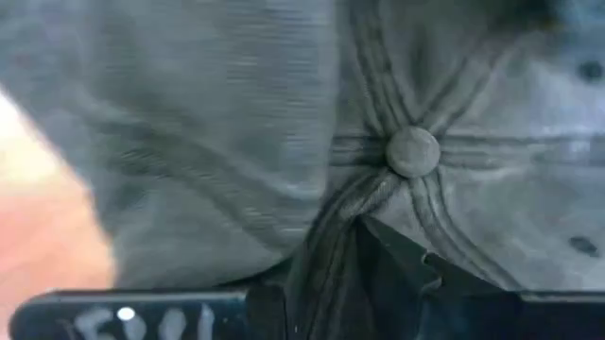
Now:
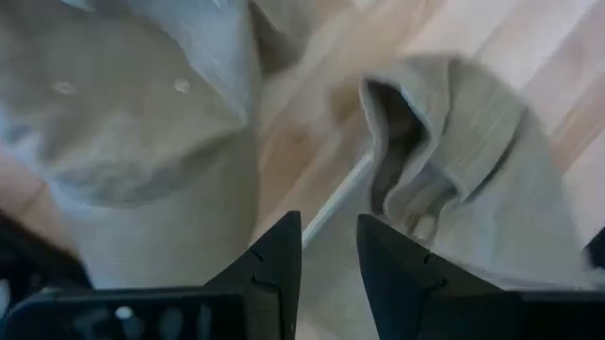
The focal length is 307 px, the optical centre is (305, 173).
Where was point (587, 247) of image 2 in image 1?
out of view
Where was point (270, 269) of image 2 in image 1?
on the gripper
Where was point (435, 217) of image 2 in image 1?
out of view
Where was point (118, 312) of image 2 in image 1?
on the gripper
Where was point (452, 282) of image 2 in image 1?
on the gripper
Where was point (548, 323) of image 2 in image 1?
on the gripper
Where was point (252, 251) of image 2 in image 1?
on the gripper
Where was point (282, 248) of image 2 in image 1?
on the gripper
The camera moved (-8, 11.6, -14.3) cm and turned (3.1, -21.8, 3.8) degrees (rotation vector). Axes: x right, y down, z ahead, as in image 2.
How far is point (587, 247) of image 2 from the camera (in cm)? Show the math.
Match in image 1: out of view, so can't triangulate
Depth ≈ 27.8 cm
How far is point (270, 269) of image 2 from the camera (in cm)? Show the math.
Match in image 1: it moves with the camera, so can't triangulate
Depth ≈ 6.6 cm
